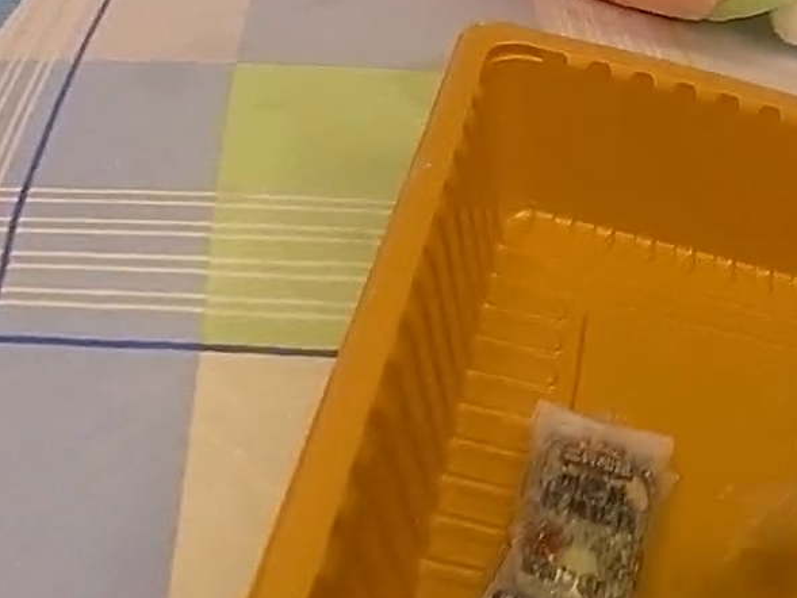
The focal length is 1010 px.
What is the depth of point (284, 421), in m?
0.32
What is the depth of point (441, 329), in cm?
29.7
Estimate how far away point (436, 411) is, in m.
0.29
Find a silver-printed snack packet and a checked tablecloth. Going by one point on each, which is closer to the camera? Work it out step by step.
Silver-printed snack packet: pixel (574, 547), depth ~ 26.4 cm
Checked tablecloth: pixel (138, 202), depth ~ 37.3 cm
Comparison: 26.4 < 37.3
Answer: silver-printed snack packet
